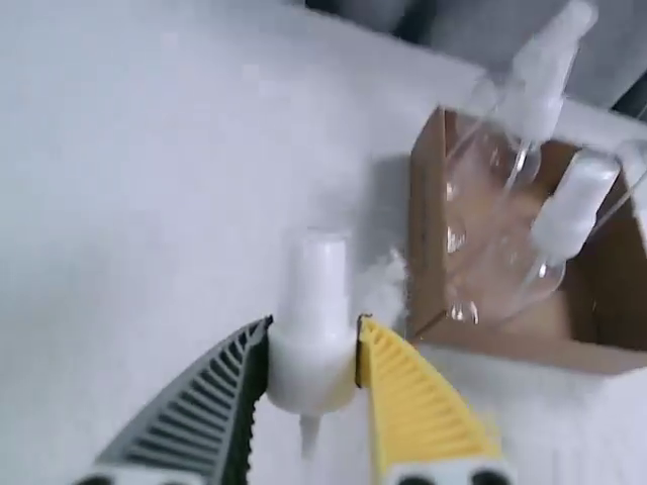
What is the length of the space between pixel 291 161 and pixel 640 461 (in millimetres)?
309

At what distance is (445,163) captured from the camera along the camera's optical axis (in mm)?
296

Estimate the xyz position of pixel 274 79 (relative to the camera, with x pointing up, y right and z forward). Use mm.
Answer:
(135, -42, 377)

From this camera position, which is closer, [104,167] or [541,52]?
[541,52]

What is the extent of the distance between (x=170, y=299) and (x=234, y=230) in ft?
0.20

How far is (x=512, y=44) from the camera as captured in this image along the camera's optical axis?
0.40 metres

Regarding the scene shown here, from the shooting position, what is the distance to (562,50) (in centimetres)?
21.4

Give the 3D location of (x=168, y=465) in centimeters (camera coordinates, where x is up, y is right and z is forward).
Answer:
(-3.7, -2.6, 7.7)

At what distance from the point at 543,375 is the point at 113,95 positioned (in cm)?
35.9

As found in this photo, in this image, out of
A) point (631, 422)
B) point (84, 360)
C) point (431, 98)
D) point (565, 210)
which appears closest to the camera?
point (565, 210)

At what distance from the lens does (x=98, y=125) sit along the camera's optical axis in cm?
32.0

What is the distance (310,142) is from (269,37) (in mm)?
114

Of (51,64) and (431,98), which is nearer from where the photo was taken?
(51,64)

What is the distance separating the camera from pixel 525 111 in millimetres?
226

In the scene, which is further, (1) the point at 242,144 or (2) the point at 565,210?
(1) the point at 242,144

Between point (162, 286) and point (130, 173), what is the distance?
0.09m

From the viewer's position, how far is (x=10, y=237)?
0.887ft

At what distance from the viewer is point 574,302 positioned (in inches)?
13.27

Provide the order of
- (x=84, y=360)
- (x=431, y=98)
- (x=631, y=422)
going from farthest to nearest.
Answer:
(x=431, y=98)
(x=631, y=422)
(x=84, y=360)

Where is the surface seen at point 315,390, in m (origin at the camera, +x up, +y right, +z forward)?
(-0.036, -0.002, 0.112)

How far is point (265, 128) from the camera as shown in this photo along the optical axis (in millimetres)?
351

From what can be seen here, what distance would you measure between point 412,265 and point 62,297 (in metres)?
0.21

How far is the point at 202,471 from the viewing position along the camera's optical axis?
0.08m
